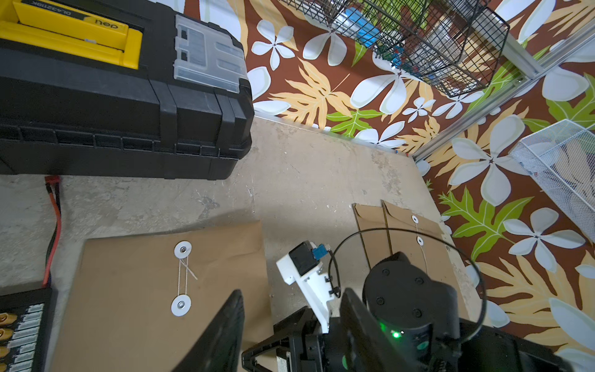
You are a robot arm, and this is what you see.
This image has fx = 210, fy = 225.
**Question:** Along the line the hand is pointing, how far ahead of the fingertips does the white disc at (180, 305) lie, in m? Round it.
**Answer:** 0.13 m

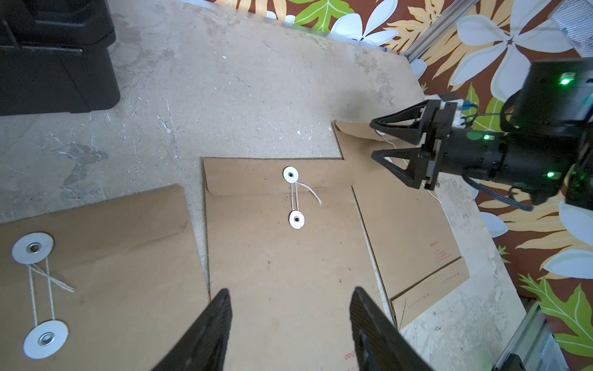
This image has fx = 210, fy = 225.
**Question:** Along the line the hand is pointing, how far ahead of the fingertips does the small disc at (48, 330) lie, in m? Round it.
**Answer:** 0.04 m

